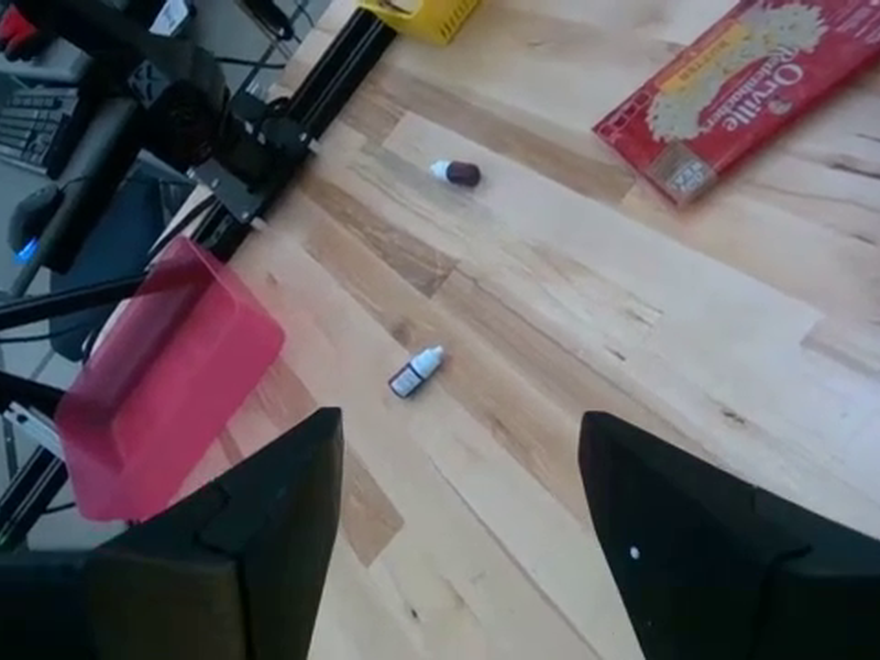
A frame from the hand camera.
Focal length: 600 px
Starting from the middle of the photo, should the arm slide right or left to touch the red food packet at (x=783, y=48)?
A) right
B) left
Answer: A
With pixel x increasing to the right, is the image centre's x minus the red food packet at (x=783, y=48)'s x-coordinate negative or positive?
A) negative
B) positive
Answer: A
